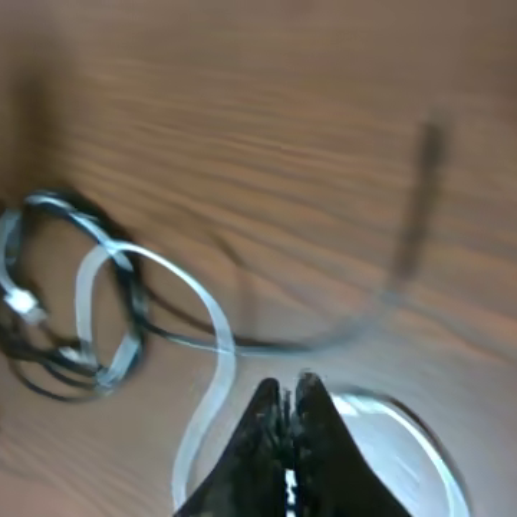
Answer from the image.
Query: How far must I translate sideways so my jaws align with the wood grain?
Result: 3.2cm left.
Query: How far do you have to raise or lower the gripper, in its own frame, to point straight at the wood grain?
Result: 3.2cm up.
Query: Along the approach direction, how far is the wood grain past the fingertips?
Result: About 23.1cm.
